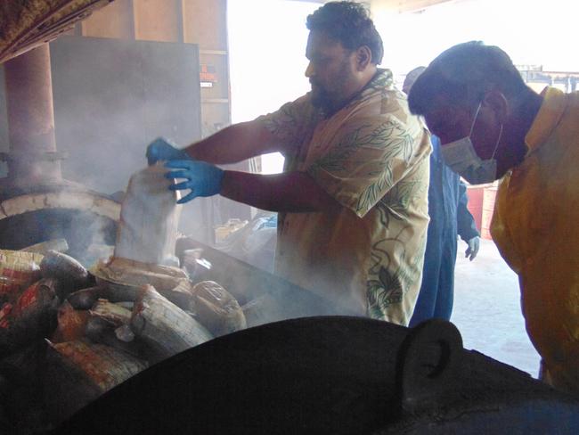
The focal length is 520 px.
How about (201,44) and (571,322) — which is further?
(201,44)

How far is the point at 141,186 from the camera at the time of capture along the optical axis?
1604 millimetres

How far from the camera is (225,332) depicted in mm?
1346

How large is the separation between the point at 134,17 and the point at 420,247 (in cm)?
575

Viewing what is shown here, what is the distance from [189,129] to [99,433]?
4637 mm

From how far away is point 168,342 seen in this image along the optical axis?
1.14 meters

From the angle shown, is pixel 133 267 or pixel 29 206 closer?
pixel 133 267

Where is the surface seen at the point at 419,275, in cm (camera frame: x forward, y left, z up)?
(187, -47, -21)

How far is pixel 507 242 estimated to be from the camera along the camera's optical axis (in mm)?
1467

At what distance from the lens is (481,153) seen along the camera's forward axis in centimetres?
148

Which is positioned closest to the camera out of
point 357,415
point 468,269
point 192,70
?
point 357,415

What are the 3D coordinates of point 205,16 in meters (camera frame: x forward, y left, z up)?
(6.98, 1.14, 2.71)

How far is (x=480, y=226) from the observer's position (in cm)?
753

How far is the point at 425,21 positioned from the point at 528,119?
6945mm

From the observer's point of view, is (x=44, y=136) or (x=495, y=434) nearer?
(x=495, y=434)

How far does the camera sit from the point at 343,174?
158cm

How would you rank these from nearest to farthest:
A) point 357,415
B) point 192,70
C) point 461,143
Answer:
point 357,415 < point 461,143 < point 192,70

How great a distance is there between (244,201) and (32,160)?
1.57 m

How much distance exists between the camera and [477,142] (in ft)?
4.83

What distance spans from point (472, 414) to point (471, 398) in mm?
18

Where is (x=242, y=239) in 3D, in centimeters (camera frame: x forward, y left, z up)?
(476, 43, -20)

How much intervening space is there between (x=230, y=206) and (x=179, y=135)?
259cm

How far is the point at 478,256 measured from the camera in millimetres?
6719
